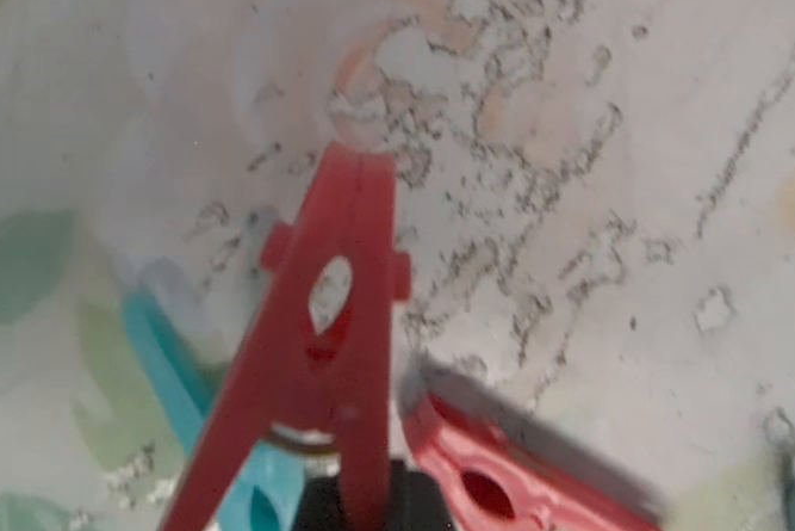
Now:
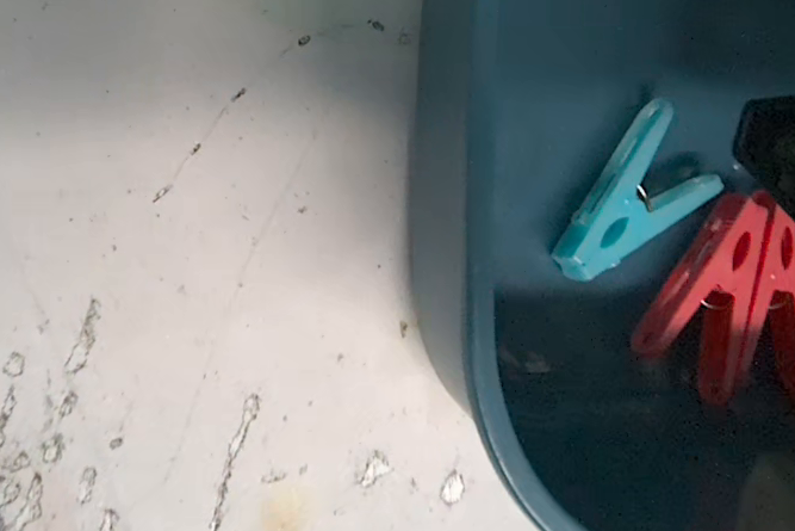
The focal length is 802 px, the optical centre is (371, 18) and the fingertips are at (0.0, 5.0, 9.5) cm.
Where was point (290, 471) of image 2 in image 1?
out of view
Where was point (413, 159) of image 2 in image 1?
out of view
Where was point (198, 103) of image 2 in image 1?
out of view
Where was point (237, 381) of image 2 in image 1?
[792, 19]
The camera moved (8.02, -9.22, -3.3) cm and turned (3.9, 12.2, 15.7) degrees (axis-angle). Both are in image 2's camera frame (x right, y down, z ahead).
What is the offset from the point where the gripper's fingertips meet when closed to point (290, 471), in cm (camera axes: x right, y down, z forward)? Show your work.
In image 1: out of view, so can't triangulate
Estimated depth ≈ 20.5 cm
Right of the camera ≈ -2.0 cm
Down from the camera ≈ 10.8 cm
From the fingertips = (right, down, depth) − fingertips = (-2.0, 10.8, 20.5) − (0.0, 5.0, 9.5) = (-2.0, 5.8, 11.0) cm
Would closing now pinch that exact spot? no
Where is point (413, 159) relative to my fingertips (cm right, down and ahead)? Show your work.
In image 1: out of view, so can't triangulate
Estimated depth ≈ 22.2 cm
Right of the camera ≈ 1.2 cm
Down from the camera ≈ 3.6 cm
From the fingertips = (right, down, depth) − fingertips = (1.2, 3.6, 22.2) − (0.0, 5.0, 9.5) = (1.2, -1.4, 12.7) cm
Would closing now pinch that exact spot? no
